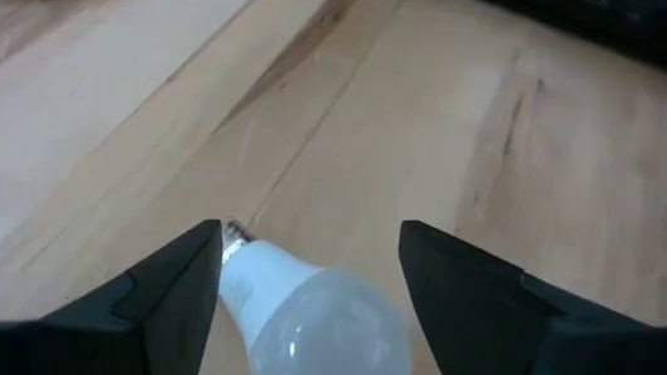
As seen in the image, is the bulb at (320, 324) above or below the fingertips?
Below.
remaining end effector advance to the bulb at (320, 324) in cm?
1.3 cm.
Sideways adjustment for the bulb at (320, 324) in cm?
Right by 0.5 cm.
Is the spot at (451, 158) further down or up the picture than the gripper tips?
Up.
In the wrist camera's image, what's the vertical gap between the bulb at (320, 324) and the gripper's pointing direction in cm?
Down by 4.1 cm.
